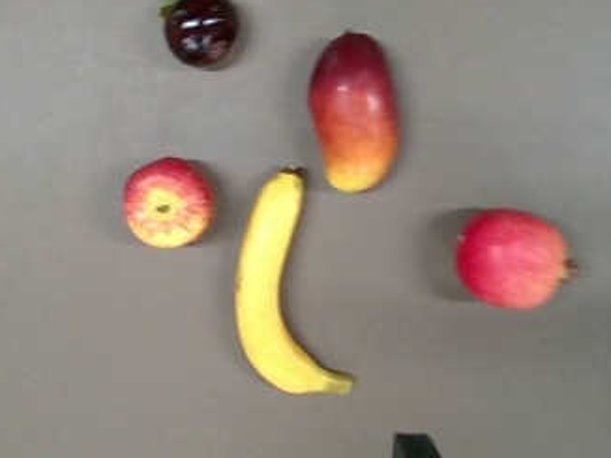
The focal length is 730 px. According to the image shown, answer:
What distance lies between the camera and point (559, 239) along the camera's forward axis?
563 mm

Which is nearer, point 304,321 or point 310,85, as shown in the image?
point 310,85

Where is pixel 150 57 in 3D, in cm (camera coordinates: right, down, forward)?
(-13.2, -14.6, 60.2)

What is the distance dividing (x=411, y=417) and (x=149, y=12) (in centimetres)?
40.9

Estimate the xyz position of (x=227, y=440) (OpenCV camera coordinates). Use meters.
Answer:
(-0.070, 0.185, 0.642)

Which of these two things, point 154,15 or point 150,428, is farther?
point 150,428

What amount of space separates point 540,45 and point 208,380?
1.282ft

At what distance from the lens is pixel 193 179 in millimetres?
558

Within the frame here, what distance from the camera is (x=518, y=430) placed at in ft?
2.088

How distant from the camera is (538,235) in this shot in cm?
55.4

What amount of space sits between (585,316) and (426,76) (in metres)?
0.235

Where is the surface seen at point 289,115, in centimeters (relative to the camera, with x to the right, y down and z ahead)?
(-1.5, -9.5, 60.8)

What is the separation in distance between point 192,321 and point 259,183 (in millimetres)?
134

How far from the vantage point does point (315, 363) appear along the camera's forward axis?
62.2 cm

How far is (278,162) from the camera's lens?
0.612 m

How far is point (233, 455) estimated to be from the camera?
0.643 metres

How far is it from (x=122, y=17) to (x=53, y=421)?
0.363 m

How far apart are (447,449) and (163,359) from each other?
0.830 feet

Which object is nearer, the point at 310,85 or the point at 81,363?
the point at 310,85

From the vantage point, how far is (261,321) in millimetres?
592

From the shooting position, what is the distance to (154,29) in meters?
0.599
